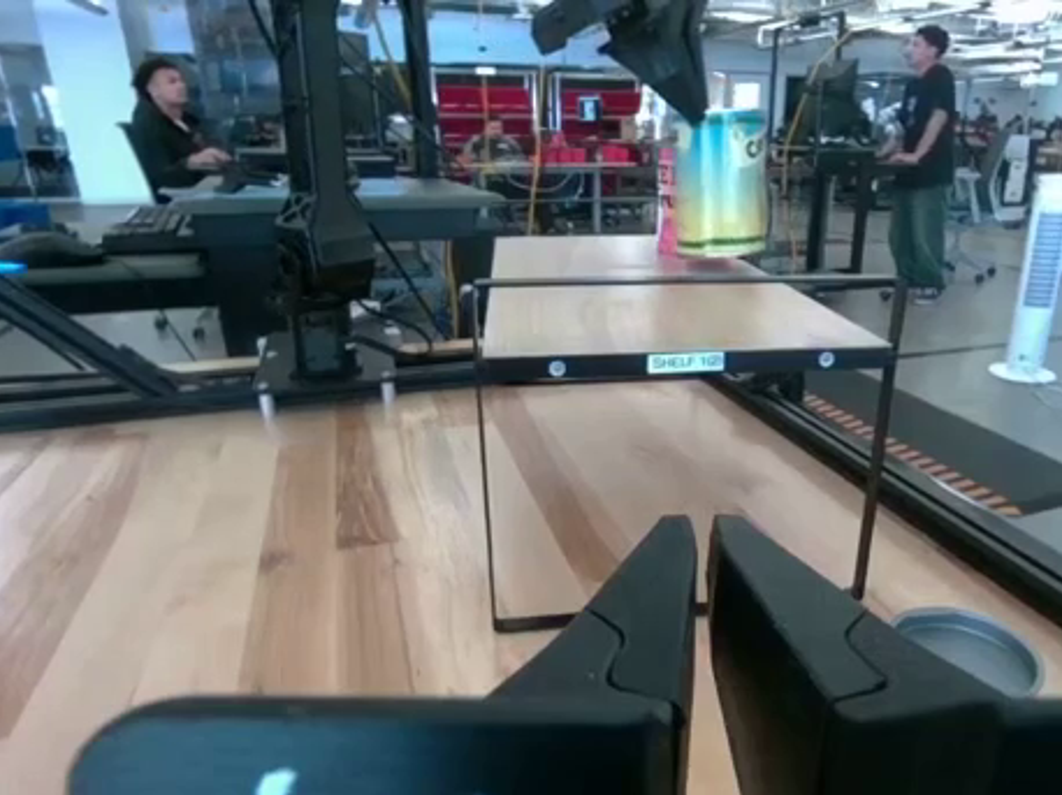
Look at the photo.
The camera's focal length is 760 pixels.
Input: I'd like to know the width of the can at x=722, y=142. Report lengths in cm. Tell me briefly.
Output: Best guess: 6.1 cm.
Input: Is the label at x=664, y=362 or the can at x=722, y=142 the nearer one? Answer in a sentence.
Output: It's the label.
Input: Please tell me how long the can at x=722, y=142 is. Report lengths in cm. Tell me briefly.
Output: About 9.7 cm.
Input: What's the spatial distance between the label at x=664, y=362 and the white tower fan at x=1021, y=369 (cm)? Tell me briefly.
Output: 331.6 cm or so.
